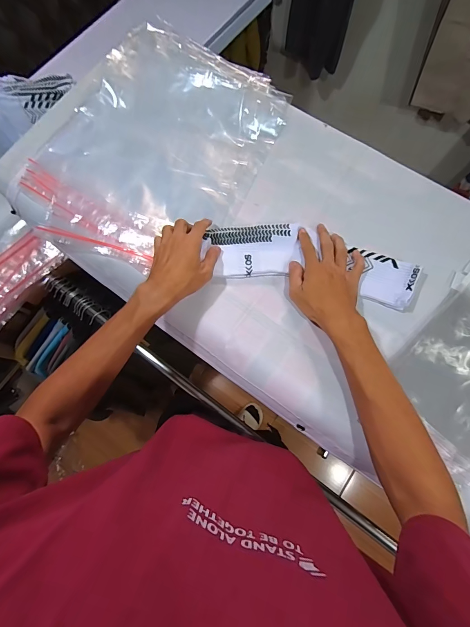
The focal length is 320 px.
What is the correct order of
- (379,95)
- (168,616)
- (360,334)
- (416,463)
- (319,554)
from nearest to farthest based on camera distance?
(168,616)
(319,554)
(416,463)
(360,334)
(379,95)

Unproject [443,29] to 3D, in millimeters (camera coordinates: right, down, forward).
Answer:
(647, -884, 979)

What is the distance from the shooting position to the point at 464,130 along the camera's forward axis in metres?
1.32

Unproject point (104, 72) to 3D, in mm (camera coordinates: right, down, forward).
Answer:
(-246, -452, 591)

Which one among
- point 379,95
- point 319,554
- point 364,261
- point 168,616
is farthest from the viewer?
point 379,95

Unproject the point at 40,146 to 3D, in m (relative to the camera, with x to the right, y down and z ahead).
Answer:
(-0.360, -0.309, 0.583)

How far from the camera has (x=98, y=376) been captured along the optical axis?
41.5 centimetres

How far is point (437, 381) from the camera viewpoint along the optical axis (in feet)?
1.55

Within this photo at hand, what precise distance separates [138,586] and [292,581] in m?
0.10

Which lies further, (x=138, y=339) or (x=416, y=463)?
(x=138, y=339)

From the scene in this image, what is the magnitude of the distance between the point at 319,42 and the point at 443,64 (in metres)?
0.42

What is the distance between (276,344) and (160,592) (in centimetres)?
34.9

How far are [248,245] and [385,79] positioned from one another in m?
1.31

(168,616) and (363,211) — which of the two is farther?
(363,211)

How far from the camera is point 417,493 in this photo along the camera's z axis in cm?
34.2

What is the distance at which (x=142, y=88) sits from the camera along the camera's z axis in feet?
2.00

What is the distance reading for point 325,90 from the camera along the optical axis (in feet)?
4.70

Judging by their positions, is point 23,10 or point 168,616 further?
point 23,10

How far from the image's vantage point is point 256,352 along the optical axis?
1.578 ft

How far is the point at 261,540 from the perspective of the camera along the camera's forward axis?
24.2 centimetres

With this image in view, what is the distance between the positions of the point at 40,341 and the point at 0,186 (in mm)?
360

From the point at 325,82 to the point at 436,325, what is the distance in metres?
1.40

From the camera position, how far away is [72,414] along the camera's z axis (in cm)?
40.6
